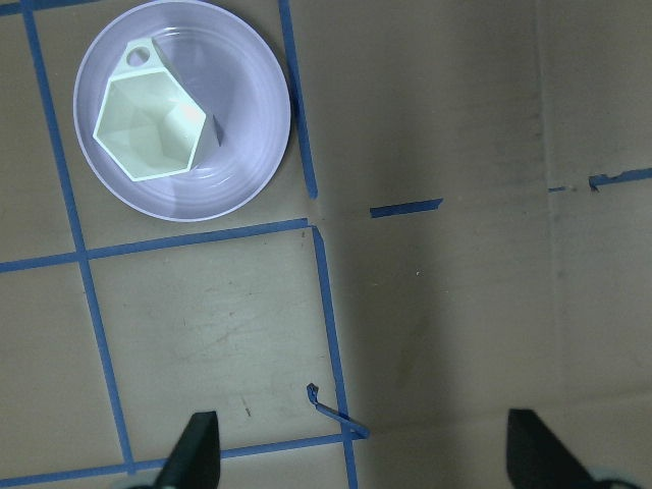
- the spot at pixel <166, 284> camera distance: 0.488 metres
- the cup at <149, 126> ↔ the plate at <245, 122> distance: 0.088 metres
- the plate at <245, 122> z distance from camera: 0.458 metres
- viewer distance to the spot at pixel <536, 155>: 0.472 metres
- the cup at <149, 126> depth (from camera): 0.439 metres
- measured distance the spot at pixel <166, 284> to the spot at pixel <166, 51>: 0.229 metres
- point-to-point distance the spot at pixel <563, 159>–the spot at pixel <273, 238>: 0.303 metres
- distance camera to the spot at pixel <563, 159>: 0.473 metres
